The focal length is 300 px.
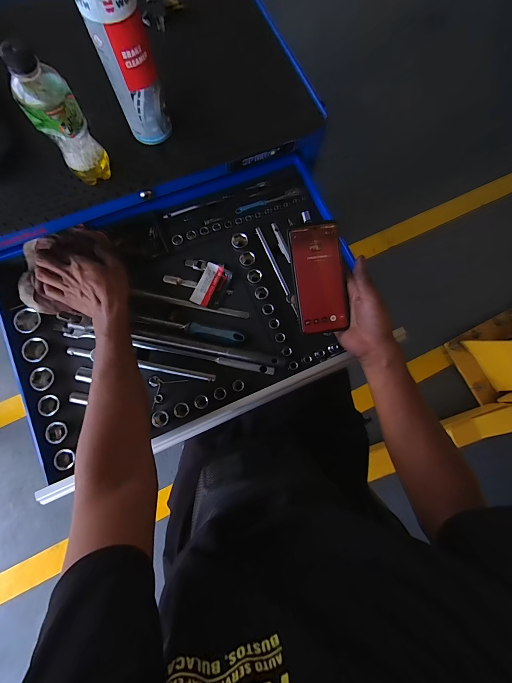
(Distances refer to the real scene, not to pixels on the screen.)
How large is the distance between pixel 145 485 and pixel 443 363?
63.80 inches

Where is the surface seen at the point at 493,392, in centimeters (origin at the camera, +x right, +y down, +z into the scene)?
(117.6, 24.9, 143.2)

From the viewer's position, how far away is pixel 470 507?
1.273 ft

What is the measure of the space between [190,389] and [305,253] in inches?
11.08

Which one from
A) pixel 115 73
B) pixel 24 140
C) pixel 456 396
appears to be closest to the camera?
pixel 115 73

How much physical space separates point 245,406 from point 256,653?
0.904 ft

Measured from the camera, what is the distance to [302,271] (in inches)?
17.51

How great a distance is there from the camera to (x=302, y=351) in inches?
19.65

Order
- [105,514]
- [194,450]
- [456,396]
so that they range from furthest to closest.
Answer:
[456,396] > [194,450] > [105,514]

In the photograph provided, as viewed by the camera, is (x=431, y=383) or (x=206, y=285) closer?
(x=206, y=285)

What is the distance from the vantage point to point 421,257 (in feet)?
4.89

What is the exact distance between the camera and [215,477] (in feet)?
1.51

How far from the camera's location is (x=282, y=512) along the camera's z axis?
381 millimetres

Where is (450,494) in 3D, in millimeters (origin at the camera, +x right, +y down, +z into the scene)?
(267, 209, 399)

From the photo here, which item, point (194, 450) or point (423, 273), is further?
point (423, 273)

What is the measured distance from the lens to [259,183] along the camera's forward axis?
573 mm

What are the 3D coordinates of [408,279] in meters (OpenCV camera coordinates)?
(0.860, -0.352, 1.638)

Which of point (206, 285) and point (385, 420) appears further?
point (206, 285)

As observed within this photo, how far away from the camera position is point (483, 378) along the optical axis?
145.4 centimetres

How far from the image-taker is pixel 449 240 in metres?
1.33

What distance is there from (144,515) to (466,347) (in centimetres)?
170.5

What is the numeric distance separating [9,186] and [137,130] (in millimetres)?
208

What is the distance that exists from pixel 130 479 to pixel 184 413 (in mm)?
155
